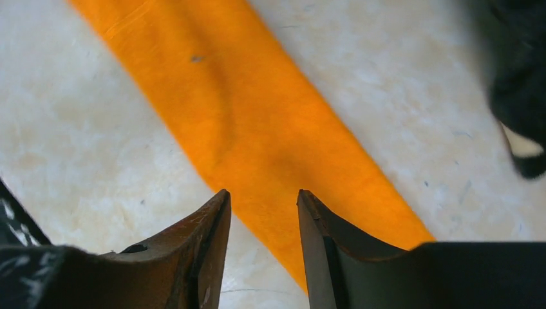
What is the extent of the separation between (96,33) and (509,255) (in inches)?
11.96

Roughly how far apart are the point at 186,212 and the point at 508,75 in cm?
29.6

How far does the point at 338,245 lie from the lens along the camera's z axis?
0.246ft

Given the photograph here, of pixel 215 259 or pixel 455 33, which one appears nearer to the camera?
pixel 215 259

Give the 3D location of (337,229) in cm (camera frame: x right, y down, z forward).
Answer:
(2.1, 2.4, 9.0)

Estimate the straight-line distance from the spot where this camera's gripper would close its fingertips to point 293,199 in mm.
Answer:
102

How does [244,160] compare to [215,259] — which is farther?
[244,160]

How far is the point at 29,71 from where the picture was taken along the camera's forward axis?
24.2 centimetres

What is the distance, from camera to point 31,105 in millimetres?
242

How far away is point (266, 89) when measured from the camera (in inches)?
9.55

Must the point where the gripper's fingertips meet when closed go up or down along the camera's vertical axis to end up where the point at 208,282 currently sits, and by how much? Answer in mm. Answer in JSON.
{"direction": "down", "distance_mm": 23}

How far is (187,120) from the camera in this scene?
242 mm

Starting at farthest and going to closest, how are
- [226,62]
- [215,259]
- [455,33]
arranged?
[455,33]
[226,62]
[215,259]

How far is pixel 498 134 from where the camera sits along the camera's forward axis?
263 millimetres

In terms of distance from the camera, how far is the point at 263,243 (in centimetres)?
25.2

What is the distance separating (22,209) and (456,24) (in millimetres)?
430

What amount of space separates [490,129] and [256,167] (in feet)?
0.742

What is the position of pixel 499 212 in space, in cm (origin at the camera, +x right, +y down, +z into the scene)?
(21.7, 5.4, 26.4)

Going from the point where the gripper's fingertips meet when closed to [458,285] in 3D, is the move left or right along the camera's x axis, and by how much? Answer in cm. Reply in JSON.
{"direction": "right", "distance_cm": 2.5}

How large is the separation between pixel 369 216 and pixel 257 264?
11.1 centimetres

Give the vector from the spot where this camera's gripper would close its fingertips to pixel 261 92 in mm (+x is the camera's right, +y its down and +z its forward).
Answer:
(-7, -76, 93)

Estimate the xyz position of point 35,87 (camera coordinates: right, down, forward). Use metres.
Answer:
(-0.209, -0.061, 0.242)

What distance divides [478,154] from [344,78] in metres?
0.148

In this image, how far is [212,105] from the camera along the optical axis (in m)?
0.241

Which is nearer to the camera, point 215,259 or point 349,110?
point 215,259

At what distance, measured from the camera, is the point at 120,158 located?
246 mm

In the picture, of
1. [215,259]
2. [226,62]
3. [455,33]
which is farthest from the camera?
[455,33]
